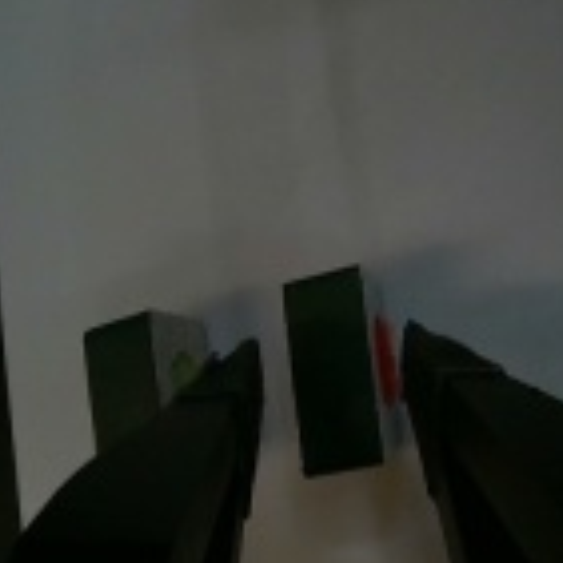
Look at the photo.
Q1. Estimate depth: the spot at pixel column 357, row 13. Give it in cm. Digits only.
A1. 19.1

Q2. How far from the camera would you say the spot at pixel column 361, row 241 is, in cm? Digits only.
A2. 18.5

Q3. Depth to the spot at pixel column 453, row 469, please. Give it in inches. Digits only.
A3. 4.7

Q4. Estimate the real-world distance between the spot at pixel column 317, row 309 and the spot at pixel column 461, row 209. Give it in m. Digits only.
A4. 0.050

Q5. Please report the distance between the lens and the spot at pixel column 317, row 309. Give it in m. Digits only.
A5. 0.159

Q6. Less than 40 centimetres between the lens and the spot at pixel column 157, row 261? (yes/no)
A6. yes

